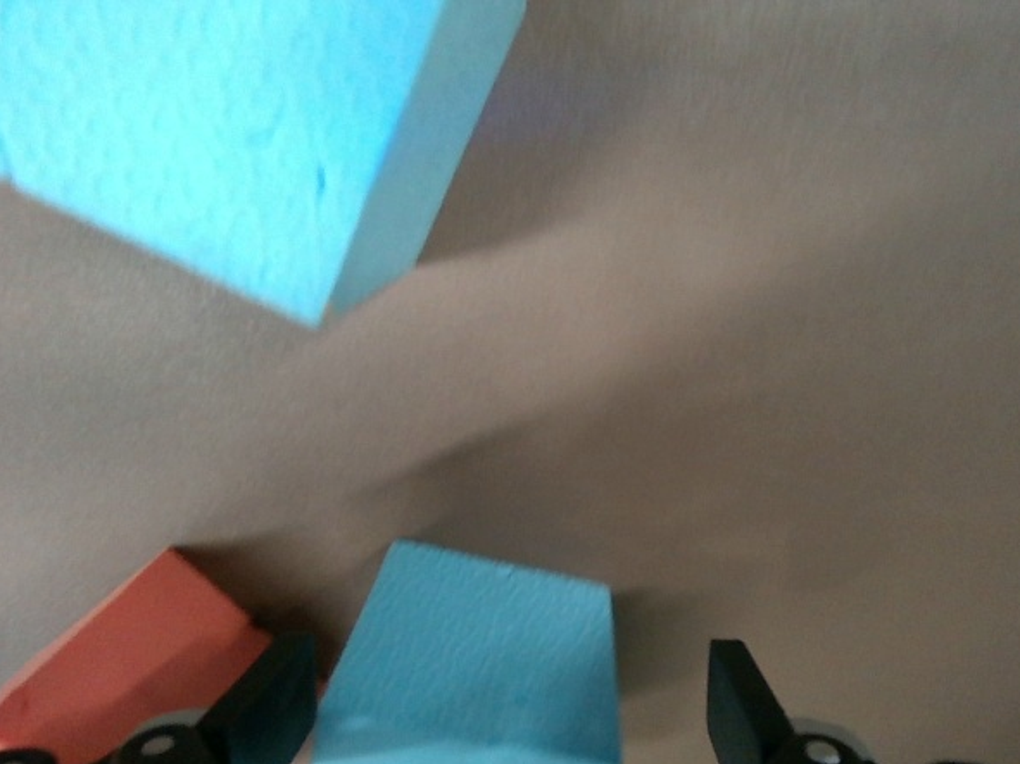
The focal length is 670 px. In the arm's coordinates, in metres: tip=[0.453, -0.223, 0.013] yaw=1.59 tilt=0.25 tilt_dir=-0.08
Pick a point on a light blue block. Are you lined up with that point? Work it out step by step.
Light blue block: pixel (472, 682)
Going straight down, the gripper lands at: (512, 674)
Gap right in the picture ~ -0.006 m
Gap up in the picture ~ 0.018 m
Picture right, in the arm's axes = (cos(yaw), sin(yaw)) = (cos(1.59), sin(1.59)) = (-0.019, 1.000)
Picture up, in the arm's axes = (-sin(yaw), cos(yaw)) = (-1.000, -0.019)
Move = gap right * picture right + gap up * picture up = -0.006 * (-0.019, 1.000) + 0.018 * (-1.000, -0.019) = (-0.018, -0.006) m
New position = tip + move = (0.453, -0.223) + (-0.018, -0.006) = (0.435, -0.229) m
Length of the move = sqrt((-0.018)**2 + (-0.006)**2) = 0.019 m
Lined up (within 0.02 m)? 0.019 < 0.02, so yes
